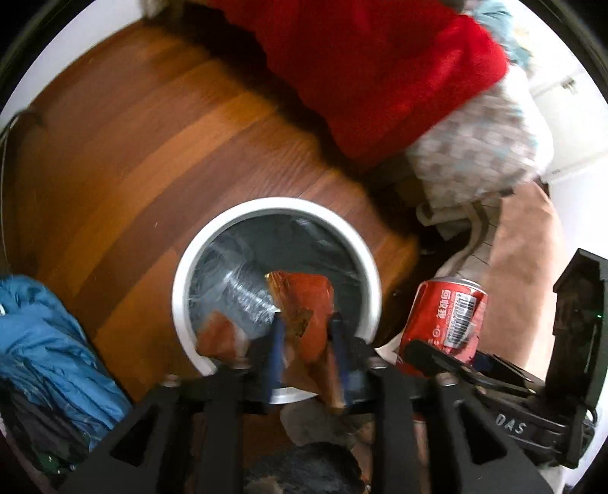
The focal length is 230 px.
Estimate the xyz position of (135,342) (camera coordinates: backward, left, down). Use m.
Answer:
(-0.402, 0.387, 0.193)

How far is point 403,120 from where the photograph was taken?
0.38m

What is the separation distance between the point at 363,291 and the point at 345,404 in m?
0.22

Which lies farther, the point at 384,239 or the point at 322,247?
the point at 384,239

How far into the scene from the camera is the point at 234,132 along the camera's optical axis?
0.53 m

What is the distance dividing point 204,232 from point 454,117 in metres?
0.46

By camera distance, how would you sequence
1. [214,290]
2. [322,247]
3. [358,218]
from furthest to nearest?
[358,218]
[214,290]
[322,247]

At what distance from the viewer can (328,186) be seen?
581mm

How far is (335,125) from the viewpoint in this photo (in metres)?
0.50

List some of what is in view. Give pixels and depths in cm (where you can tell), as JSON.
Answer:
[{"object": "blue jacket", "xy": [46, 353]}, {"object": "orange snack wrapper", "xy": [304, 300]}, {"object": "white-rimmed trash bin", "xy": [182, 289], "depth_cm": 21.8}, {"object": "clear plastic bottle", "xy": [243, 300]}, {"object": "red blanket", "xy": [380, 76], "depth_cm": 33.0}]

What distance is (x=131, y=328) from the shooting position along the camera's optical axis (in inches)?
15.89

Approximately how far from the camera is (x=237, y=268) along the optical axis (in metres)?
0.45

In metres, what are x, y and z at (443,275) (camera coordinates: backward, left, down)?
(-0.425, -0.285, 0.037)

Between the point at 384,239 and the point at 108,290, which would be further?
the point at 384,239

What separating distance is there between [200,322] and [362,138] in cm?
48.2

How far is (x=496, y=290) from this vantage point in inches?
10.94

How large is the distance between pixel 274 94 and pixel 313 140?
7.98 inches

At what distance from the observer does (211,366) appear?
8.77 inches
